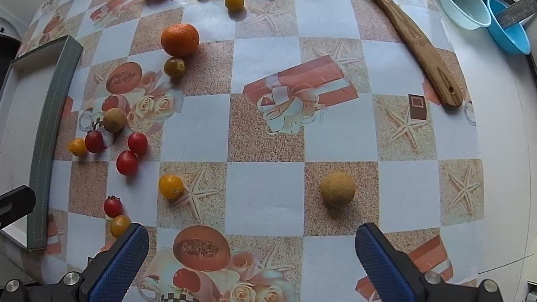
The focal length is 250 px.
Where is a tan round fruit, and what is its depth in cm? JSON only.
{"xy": [337, 188], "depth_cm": 17.3}
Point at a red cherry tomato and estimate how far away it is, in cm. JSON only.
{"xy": [127, 161], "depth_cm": 20.9}
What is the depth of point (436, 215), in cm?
17.3
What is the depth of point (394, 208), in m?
0.184
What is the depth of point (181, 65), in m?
0.221
